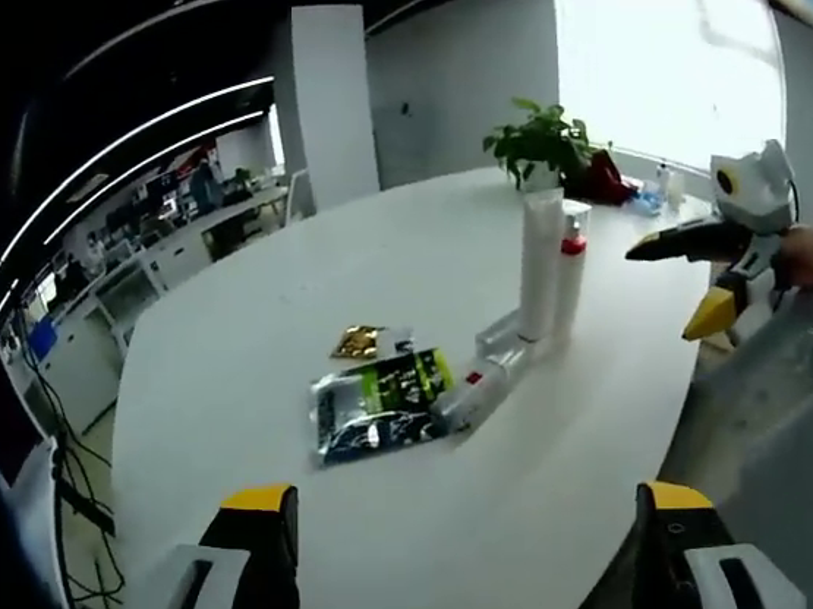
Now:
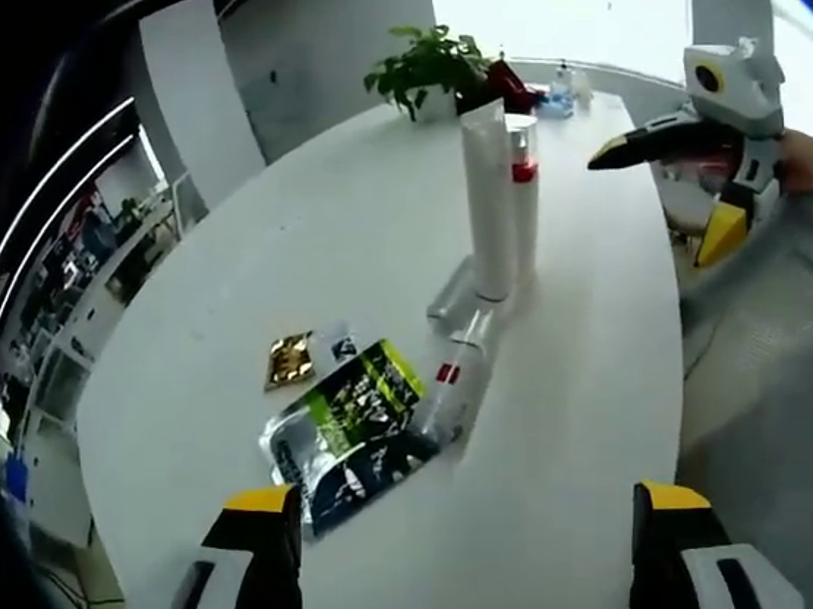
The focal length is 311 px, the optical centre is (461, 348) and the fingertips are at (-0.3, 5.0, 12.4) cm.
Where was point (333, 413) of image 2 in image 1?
[378, 385]
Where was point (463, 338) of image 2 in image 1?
[497, 362]
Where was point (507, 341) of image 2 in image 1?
[531, 376]
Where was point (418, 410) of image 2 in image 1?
[442, 398]
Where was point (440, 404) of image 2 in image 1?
[461, 396]
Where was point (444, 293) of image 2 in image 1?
[493, 327]
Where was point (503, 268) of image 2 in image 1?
[539, 318]
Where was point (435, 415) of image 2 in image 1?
[455, 402]
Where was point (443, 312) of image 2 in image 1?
[488, 340]
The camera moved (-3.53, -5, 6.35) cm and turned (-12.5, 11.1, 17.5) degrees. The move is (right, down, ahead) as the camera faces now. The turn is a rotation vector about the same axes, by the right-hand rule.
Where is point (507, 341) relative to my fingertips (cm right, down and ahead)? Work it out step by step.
Match in image 1: (531, 376)
Lens distortion: small
Without the rotation = (531, 376) rotated by (12.5, -11.1, -17.5) degrees = (465, 296)
Disparity in y = 296 - 341 = -45 px
Pixels from centre = 296 - 348 = -52 px
Depth = (focal length * move down - pixels from centre * move ahead) / disparity = (311 * (-5) - (-52) * 6.35) / (-45) = (-1555 - (-330.2)) / (-45) = -1224.8 / (-45) = 27.2 cm
Right of the camera = (x - centre x) * depth / focal length = (507 - 461) * 27.2 / 311 = 4.0 cm
Down from the camera = (y - centre y) * depth / focal length = (341 - 348) * 27.2 / 311 = -0.6 cm
From the fingertips = (right, down, depth) - fingertips = (4.0, -0.6, 27.2) - (-0.3, 5.0, 12.4) = (4.3, -5.6, 14.8) cm
Between the fingers? no
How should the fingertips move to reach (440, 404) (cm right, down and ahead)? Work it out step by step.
Match in image 1: (461, 396)
Lens distortion: small
Without the rotation = (461, 396) rotated by (12.5, -11.1, -17.5) degrees = (405, 336)
Disparity in y = 336 - 404 = -68 px
Pixels from centre = 336 - 348 = -12 px
Depth = (focal length * move down - pixels from centre * move ahead) / disparity = (311 * (-5) - (-12) * 6.35) / (-68) = (-1555 - (-76.2)) / (-68) = -1478.8 / (-68) = 21.7 cm
Right of the camera = (x - centre x) * depth / focal length = (440 - 461) * 21.7 / 311 = -1.5 cm
Down from the camera = (y - centre y) * depth / focal length = (404 - 348) * 21.7 / 311 = 3.9 cm
From the fingertips = (right, down, depth) - fingertips = (-1.5, 3.9, 21.7) - (-0.3, 5.0, 12.4) = (-1.2, -1.1, 9.3) cm
Between the fingers? no
